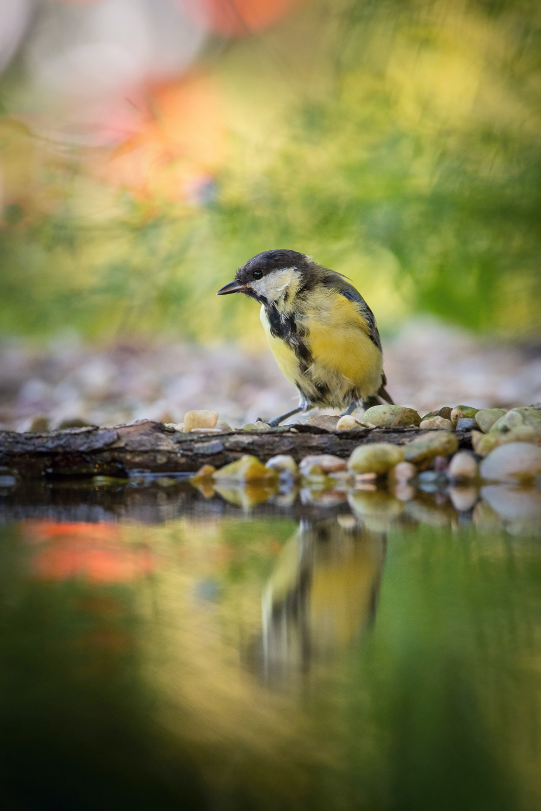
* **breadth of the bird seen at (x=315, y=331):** 4.5 cm.
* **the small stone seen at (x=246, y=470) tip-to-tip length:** 2.1 cm.
